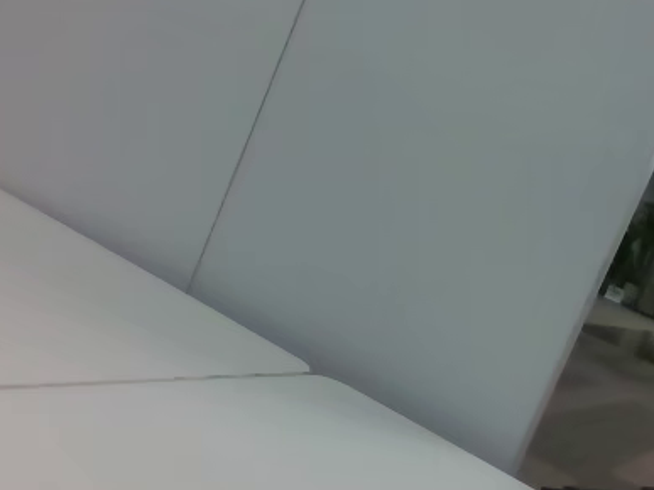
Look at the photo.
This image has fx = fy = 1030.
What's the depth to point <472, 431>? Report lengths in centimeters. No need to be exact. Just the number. 87
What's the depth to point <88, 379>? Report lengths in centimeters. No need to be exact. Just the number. 65
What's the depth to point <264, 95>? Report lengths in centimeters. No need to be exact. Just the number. 98
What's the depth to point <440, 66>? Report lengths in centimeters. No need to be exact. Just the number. 91
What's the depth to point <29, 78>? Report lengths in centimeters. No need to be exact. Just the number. 111
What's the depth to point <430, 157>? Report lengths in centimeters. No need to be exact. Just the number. 90
